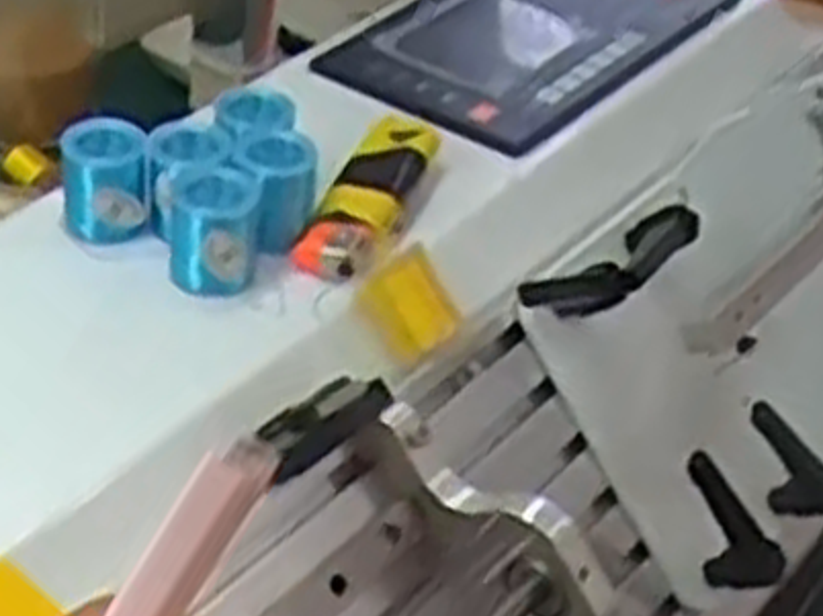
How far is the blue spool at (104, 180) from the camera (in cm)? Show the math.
Edge pixels: (104, 117), (104, 245)
True size ~ 3.9 cm
Apparent size = 245 - 117 = 128 px
Focal length ~ 1620 px
Distance from the camera = focal length * true size / apparent size = 1620 * 3.9 / 128 = 49.4 cm
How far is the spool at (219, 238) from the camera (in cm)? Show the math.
Edge pixels: (211, 163), (211, 297)
True size ~ 3.9 cm
Apparent size = 297 - 163 = 134 px
Distance from the camera = focal length * true size / apparent size = 1620 * 3.9 / 134 = 47.1 cm
